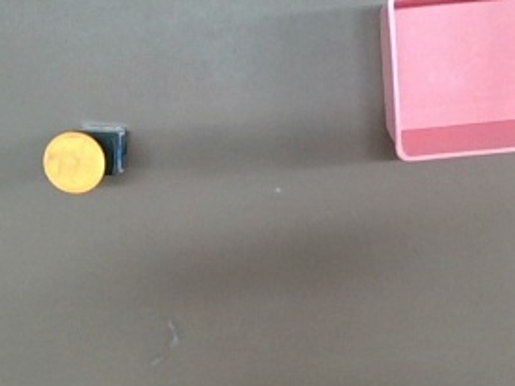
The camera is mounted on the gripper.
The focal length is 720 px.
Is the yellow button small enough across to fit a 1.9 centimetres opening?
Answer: no
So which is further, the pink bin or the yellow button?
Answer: the pink bin
